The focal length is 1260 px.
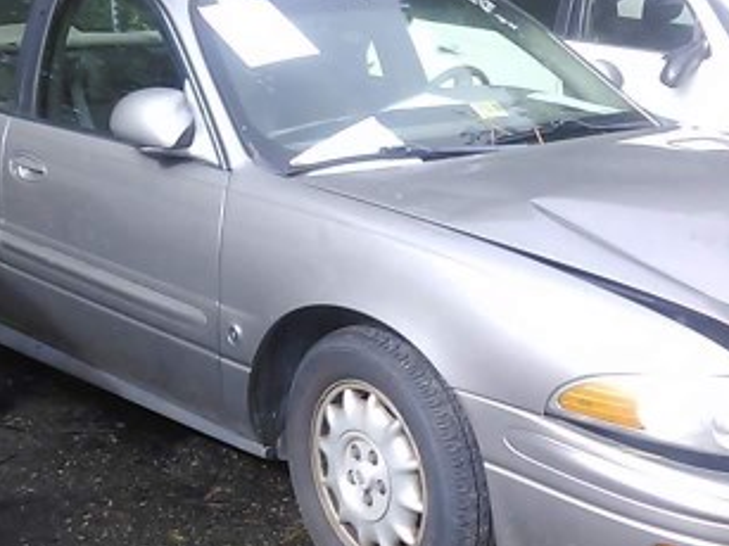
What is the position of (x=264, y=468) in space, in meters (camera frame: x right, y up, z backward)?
(-0.33, -0.65, -4.18)

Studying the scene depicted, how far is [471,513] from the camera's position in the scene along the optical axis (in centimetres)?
298

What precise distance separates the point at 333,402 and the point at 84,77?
1.61 metres

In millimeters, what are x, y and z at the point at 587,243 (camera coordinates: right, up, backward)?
(542, 72, -3043)

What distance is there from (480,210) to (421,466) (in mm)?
673

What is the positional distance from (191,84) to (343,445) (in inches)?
47.6

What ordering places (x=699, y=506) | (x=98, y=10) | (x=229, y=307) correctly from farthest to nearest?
1. (x=98, y=10)
2. (x=229, y=307)
3. (x=699, y=506)

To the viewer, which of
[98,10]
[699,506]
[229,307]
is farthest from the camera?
[98,10]

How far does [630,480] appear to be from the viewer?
2673mm

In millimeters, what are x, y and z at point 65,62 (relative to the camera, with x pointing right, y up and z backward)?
(-997, 699, -4322)

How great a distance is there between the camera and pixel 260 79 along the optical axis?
12.5ft

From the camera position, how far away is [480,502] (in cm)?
298

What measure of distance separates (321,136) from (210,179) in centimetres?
34

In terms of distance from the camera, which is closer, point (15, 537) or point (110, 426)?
point (15, 537)

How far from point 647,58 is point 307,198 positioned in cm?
392

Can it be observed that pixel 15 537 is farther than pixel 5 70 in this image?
No

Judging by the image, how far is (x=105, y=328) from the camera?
13.2ft

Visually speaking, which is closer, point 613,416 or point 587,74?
point 613,416

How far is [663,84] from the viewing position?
21.6ft

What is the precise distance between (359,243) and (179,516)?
1.19 metres

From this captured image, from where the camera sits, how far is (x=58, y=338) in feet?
14.1

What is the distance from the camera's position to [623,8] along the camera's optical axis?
698 centimetres

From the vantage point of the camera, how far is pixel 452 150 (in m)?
3.69
